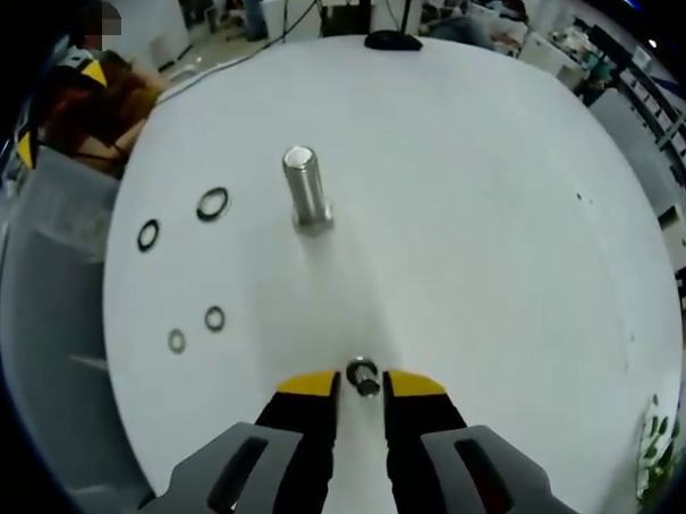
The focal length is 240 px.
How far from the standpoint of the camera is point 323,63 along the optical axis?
281 millimetres

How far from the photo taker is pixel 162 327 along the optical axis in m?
0.150

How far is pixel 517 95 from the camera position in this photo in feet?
0.913

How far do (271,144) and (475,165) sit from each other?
202 mm

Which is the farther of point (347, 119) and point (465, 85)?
point (465, 85)

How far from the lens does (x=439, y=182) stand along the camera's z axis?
0.192m

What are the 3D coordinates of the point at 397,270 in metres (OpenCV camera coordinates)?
(0.038, 0.009, 0.164)

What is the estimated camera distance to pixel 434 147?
0.208 m

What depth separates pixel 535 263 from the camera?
164 mm

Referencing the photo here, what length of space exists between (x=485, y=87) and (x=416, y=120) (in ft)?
0.690

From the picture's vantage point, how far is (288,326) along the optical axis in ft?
0.498

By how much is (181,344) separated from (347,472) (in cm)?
15.2

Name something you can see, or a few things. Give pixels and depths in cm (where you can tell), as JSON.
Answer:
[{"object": "large bolt", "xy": [305, 188], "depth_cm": 13.3}, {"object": "small bolt", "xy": [364, 376]}]

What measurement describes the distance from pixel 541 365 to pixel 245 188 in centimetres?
29.5

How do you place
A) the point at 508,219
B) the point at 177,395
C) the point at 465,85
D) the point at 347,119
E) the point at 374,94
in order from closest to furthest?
the point at 177,395, the point at 508,219, the point at 347,119, the point at 374,94, the point at 465,85

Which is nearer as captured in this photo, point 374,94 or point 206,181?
point 206,181

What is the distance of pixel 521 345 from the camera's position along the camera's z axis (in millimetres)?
140

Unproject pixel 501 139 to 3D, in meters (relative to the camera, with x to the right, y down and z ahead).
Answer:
(0.189, -0.145, 0.220)
